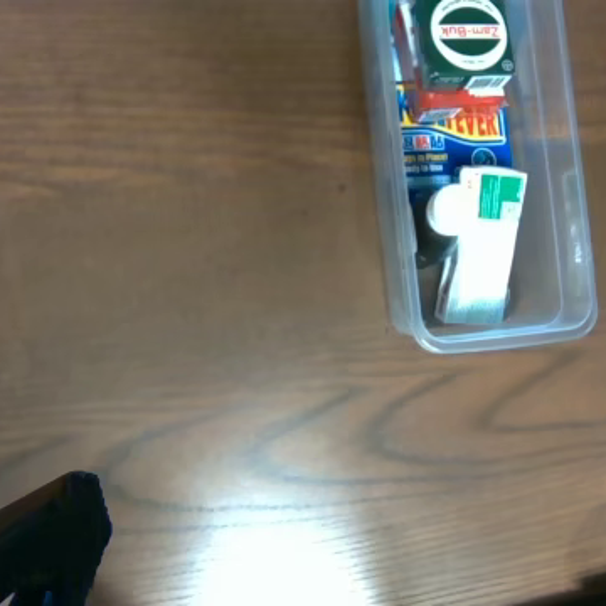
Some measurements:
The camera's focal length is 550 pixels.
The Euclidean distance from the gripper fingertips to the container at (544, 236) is 36 centimetres.
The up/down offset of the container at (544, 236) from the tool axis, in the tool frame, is 6 centimetres down.
